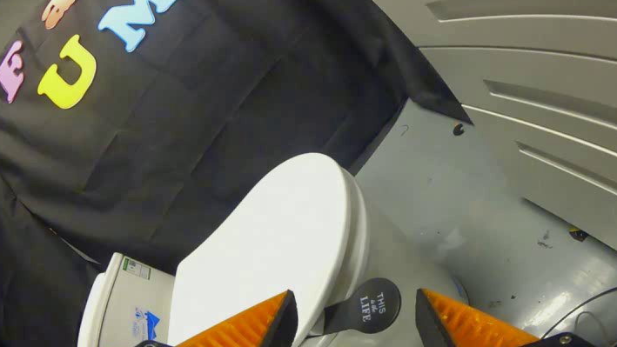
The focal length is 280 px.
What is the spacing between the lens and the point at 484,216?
1.793 feet

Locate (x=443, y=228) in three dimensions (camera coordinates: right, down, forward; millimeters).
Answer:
(316, 151, 612)

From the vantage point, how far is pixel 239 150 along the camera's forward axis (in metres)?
1.113

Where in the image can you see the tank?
[121, 318]

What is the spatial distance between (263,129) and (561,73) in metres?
1.051

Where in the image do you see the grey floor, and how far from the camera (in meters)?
(491,218), 0.529 meters

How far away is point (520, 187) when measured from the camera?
0.383 m

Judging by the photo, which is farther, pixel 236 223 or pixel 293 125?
pixel 293 125

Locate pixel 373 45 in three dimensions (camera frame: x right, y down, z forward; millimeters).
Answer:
(249, -612, 1054)

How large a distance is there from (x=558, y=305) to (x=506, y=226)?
9.61 inches

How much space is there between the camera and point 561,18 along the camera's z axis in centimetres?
8.7

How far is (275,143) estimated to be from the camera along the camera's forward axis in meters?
1.132

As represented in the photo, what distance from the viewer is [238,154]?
1.116 metres

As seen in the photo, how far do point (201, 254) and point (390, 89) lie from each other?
42.18 inches

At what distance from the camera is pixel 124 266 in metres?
0.459

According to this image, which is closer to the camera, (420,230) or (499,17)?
(499,17)

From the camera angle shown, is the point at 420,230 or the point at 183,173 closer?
the point at 420,230

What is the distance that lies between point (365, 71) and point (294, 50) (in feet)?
1.054

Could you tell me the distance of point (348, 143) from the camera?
1.191 meters

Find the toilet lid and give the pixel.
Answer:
(268, 252)
